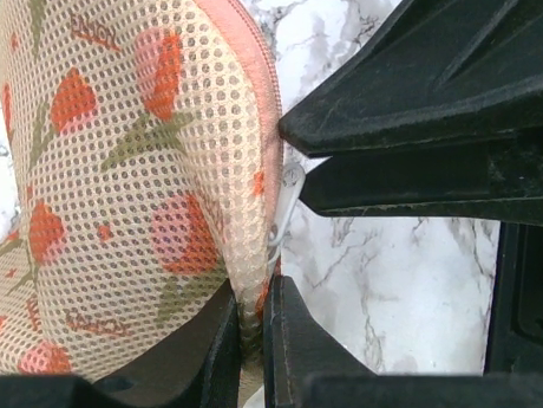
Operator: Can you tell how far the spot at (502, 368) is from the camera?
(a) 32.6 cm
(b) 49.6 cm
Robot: a
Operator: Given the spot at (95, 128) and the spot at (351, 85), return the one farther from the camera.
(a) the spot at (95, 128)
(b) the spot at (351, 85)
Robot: a
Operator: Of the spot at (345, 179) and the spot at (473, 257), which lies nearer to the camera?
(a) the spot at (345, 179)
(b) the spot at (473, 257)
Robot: a
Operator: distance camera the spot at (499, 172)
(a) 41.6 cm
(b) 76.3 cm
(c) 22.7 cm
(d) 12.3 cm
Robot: d
